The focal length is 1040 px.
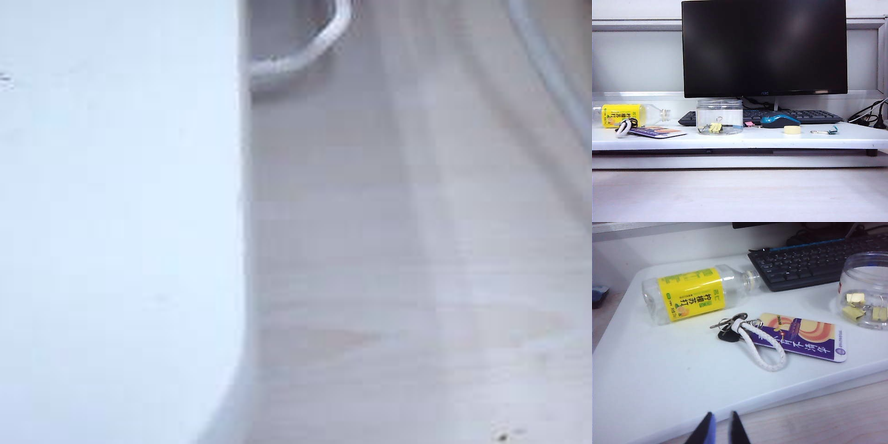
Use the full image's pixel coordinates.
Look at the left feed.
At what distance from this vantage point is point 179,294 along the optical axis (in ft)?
0.718

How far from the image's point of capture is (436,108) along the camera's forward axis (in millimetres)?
352

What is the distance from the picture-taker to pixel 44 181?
0.250 meters

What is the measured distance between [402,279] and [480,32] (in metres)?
0.132

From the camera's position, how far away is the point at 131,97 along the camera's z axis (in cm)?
27.3

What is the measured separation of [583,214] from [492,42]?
97mm

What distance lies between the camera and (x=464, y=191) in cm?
32.0

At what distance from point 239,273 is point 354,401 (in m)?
0.061

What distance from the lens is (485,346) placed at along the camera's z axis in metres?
0.275

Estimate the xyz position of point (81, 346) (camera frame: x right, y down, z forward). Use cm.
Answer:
(-4.2, 2.5, 21.1)

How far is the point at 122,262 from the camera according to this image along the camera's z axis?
22.8 centimetres

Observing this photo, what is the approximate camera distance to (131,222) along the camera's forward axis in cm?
23.7

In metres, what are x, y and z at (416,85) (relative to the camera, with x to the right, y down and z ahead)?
(0.042, -0.048, 0.363)

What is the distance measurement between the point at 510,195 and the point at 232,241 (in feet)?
0.392

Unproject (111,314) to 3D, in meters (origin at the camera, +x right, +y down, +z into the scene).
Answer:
(-0.038, 0.019, 0.217)

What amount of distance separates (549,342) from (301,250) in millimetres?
76

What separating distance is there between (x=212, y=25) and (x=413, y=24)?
11.9 cm

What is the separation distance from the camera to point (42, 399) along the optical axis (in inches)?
7.95
